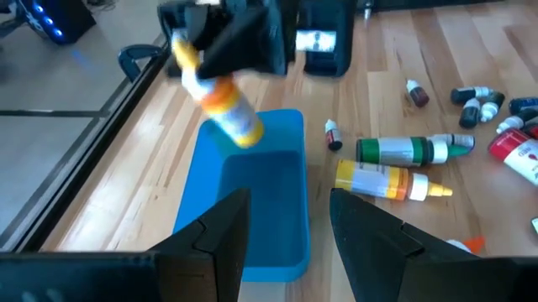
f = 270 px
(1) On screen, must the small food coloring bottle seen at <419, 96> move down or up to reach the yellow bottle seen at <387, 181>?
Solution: Down
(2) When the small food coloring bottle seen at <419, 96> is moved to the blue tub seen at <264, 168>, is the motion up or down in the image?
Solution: Down
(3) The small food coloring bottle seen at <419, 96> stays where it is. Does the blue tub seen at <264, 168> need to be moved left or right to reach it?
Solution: Right
